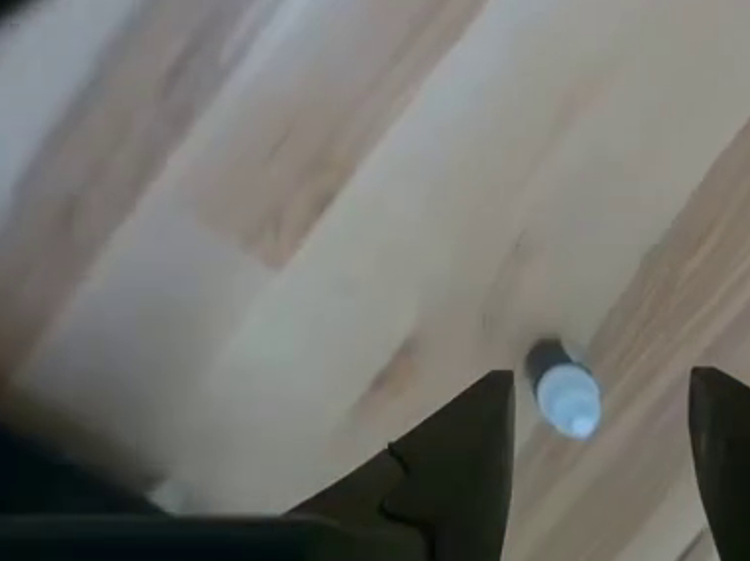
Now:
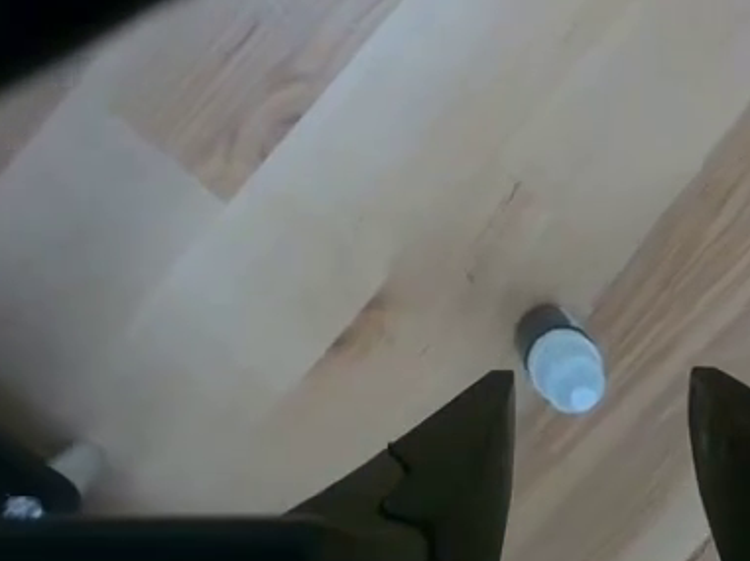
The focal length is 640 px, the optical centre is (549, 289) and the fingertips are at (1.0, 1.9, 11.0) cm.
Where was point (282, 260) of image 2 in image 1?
[326, 317]
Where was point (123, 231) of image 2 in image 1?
[193, 304]
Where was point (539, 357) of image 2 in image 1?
[546, 389]
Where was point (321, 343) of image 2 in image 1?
[363, 383]
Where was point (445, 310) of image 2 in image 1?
[465, 348]
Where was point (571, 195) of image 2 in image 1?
[566, 247]
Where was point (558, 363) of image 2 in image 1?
[561, 393]
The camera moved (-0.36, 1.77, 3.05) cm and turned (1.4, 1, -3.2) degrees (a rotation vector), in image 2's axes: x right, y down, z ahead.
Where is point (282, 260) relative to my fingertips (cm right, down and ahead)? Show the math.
In image 1: (326, 317)
Lens distortion: small
Without the rotation = (326, 317) rotated by (-1.4, -1, 3.2) degrees = (311, 320)
Shift in y = 320 - 260 = 60 px
Pixels from centre = 320 - 289 = 31 px
Depth = (focal length * move down - pixels from centre * move ahead) / shift = (640 * 1.77 - 31 * 3.05) / 60 = (1132.8 - 94.55) / 60 = 1038.25 / 60 = 17.3 cm
Right of the camera = (x - centre x) * depth / focal length = (282 - 549) * 17.3 / 640 = -7.2 cm
Down from the camera = (y - centre y) * depth / focal length = (260 - 289) * 17.3 / 640 = -0.8 cm
From the fingertips = (right, down, depth) - fingertips = (-7.2, -0.8, 17.3) - (1.0, 1.9, 11.0) = (-8.2, -2.7, 6.3) cm
Between the fingers? no
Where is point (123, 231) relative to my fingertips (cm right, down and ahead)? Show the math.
In image 1: (193, 304)
Lens distortion: small
Without the rotation = (193, 304) rotated by (-1.4, -1, 3.2) degrees = (177, 299)
Shift in y = 299 - 231 = 68 px
Pixels from centre = 299 - 289 = 10 px
Depth = (focal length * move down - pixels from centre * move ahead) / shift = (640 * 1.77 - 10 * 3.05) / 68 = (1132.8 - 30.5) / 68 = 1102.3 / 68 = 16.2 cm
Right of the camera = (x - centre x) * depth / focal length = (123 - 549) * 16.2 / 640 = -10.8 cm
Down from the camera = (y - centre y) * depth / focal length = (231 - 289) * 16.2 / 640 = -1.5 cm
From the fingertips = (right, down, depth) - fingertips = (-10.8, -1.5, 16.2) - (1.0, 1.9, 11.0) = (-11.8, -3.4, 5.2) cm
Between the fingers? no
